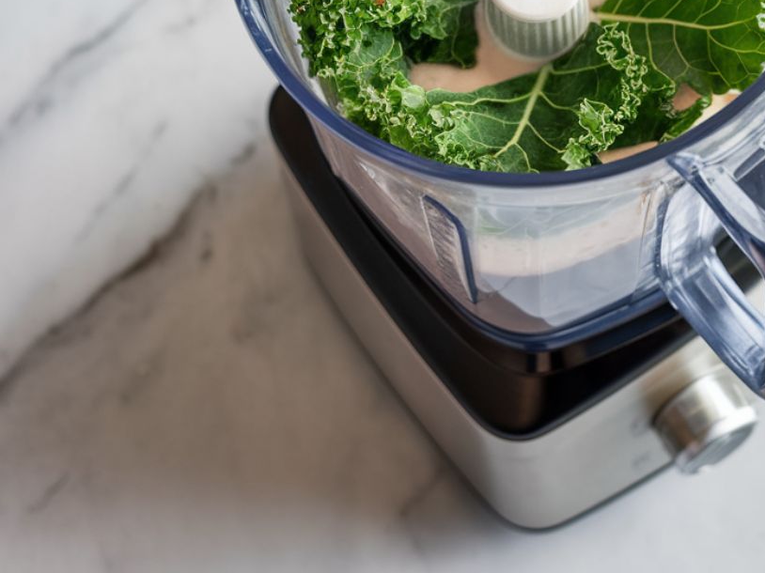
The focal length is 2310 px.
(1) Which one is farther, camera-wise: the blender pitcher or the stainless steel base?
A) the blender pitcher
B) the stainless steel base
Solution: B) the stainless steel base
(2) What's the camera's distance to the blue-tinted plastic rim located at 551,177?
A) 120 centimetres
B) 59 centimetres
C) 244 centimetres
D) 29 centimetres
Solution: B) 59 centimetres
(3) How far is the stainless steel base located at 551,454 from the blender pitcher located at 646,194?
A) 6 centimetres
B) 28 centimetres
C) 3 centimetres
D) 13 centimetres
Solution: D) 13 centimetres
